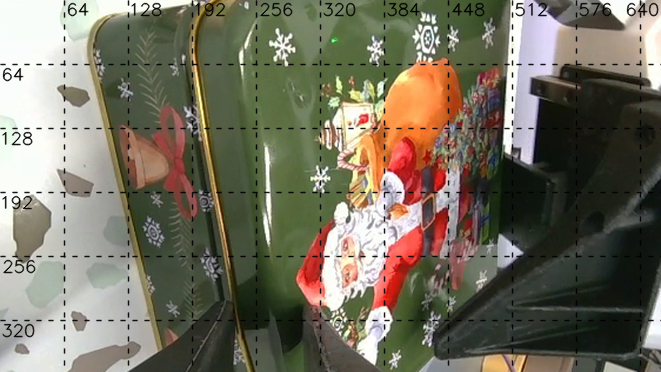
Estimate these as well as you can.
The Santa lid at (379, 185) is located 5.7 cm from the end effector's fingertips.
